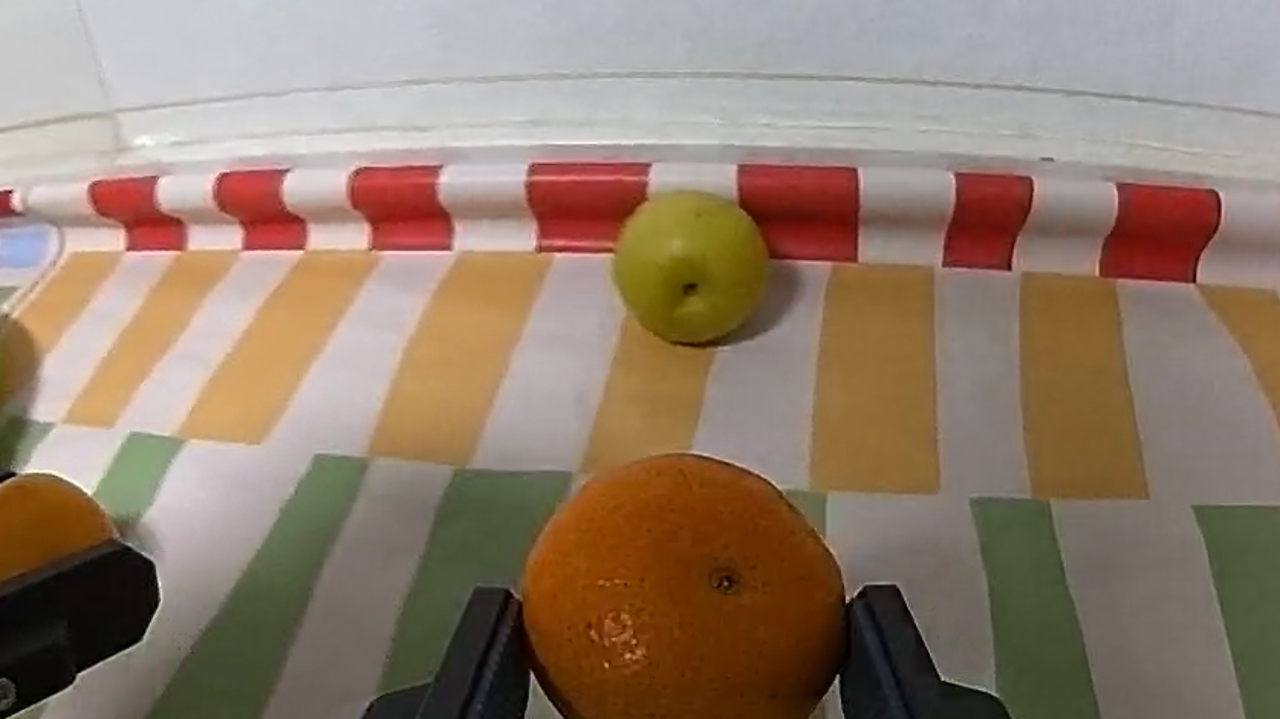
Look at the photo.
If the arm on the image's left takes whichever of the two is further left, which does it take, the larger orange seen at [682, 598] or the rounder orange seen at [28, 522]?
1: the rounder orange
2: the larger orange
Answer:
1
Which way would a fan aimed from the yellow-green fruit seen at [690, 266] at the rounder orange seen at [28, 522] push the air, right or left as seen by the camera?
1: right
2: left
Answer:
2
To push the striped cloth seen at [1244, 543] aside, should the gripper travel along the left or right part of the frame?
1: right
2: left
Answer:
1
